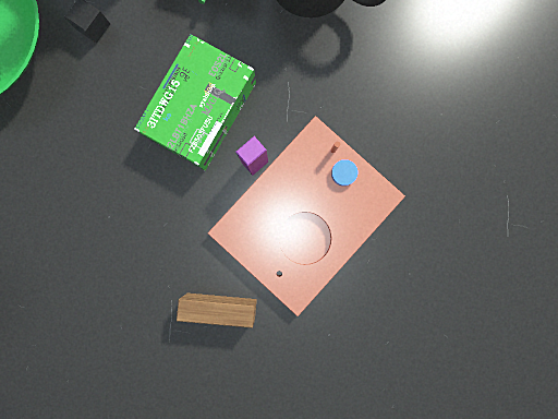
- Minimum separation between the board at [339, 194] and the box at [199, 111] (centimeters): 4.0
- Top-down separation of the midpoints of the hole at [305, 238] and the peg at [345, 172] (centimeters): 6.4
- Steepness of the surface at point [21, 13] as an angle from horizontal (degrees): 31
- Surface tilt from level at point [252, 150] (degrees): 0
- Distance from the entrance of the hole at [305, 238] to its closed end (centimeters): 0.7
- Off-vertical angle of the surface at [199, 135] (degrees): 90
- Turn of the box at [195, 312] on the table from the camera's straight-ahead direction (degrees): 85
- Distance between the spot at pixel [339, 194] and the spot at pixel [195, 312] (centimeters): 15.1
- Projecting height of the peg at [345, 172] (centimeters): 0.7
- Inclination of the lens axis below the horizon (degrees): 87
